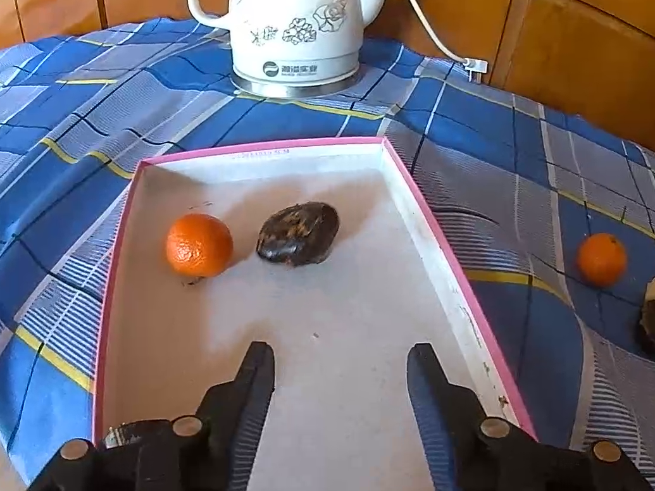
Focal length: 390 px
<question>If a torch held at the camera lights two identical objects, which ends up lit more strongly, the orange at (x=199, y=241) or the white kettle?</question>
<answer>the orange</answer>
<question>Which fits the blank to make this false, closer to or farther from: 'the dark wrinkled fruit at (x=297, y=235) is ___ the camera than the white kettle'?</question>
<answer>farther from</answer>
<question>After rotating the image 180 degrees, does the white kettle appear to the left of the orange at (x=199, y=241)?</question>
<answer>yes</answer>
<question>To crop this photo so the white kettle stays in but the orange at (x=199, y=241) is cut off, which side should I trim from, left or right?</question>
<answer>left</answer>
